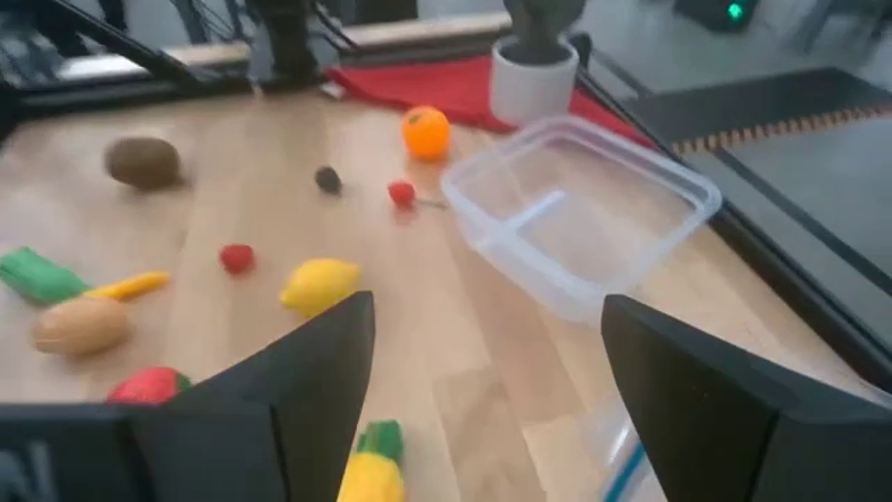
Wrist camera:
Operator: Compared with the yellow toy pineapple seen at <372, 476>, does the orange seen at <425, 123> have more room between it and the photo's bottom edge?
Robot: Yes.
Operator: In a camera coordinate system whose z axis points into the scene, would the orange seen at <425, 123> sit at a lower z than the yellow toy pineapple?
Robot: No.
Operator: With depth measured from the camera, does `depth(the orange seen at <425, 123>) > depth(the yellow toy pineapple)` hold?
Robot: Yes.
